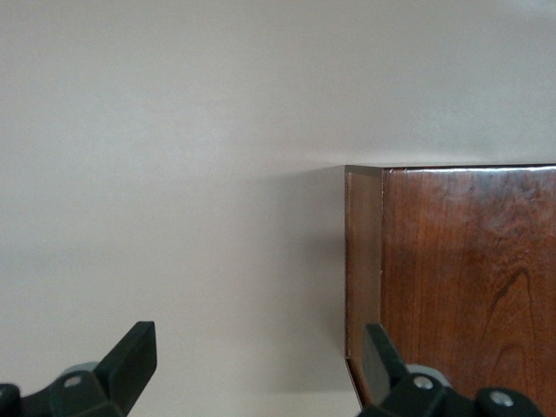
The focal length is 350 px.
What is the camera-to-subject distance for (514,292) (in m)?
0.394

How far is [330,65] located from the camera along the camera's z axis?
56.8 centimetres

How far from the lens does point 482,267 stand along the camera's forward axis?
15.34 inches

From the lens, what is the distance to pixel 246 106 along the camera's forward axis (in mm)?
577

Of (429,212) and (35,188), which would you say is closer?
(429,212)

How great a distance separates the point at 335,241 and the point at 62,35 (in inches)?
21.96

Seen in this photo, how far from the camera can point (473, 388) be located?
0.410 meters

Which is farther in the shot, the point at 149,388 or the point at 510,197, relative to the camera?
the point at 149,388

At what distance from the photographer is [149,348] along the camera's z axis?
146mm

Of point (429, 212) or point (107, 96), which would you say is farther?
point (107, 96)

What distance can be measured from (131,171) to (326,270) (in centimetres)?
37.0

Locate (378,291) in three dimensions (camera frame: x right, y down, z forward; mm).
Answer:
(115, 96, 404)

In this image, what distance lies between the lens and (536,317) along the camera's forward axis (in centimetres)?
39.8

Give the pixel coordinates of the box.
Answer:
(460, 278)

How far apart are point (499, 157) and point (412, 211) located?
0.316 metres

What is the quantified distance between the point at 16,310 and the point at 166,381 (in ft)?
0.962

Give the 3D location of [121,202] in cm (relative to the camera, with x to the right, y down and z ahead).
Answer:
(-26.5, -1.0, 59.8)

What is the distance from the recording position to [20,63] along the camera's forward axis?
57.1cm
